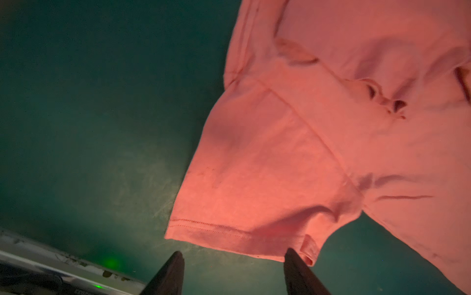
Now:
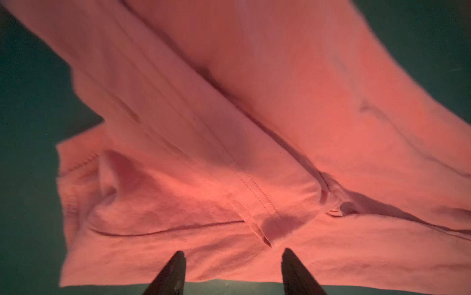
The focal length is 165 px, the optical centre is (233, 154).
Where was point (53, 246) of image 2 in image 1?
[224, 14]
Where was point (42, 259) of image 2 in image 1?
[212, 24]
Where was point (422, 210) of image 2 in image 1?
out of view
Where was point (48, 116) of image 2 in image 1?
out of view
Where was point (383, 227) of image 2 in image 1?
out of view
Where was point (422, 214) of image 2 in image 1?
out of view
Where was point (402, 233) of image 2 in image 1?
out of view
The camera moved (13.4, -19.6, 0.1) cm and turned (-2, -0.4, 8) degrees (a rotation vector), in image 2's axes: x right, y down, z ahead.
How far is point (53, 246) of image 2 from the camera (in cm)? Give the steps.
Same point in image 1: (224, 14)
Lens distortion: small, but non-square pixels can throw off triangulation
Depth ~ 14.4 cm
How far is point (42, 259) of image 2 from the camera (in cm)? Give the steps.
Same point in image 1: (212, 24)
Lens distortion: small, but non-square pixels can throw off triangulation
Depth ~ 14.4 cm
